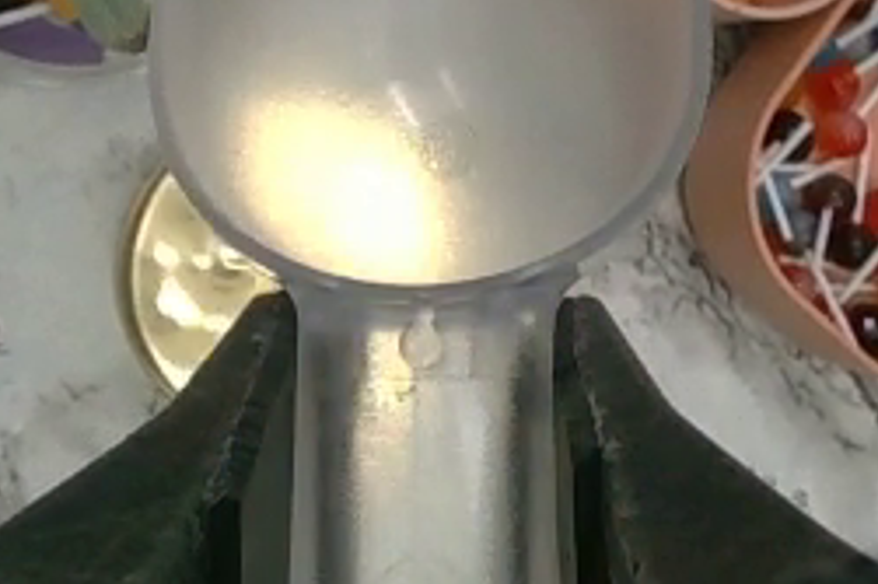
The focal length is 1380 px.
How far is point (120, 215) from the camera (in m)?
0.333
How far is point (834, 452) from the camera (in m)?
0.406
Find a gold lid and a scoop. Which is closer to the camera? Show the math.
Gold lid: at (187, 285), depth ~ 32.8 cm
Scoop: at (435, 22), depth ~ 13.8 cm
Comparison: 13.8 < 32.8
Answer: scoop
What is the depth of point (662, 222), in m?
0.386
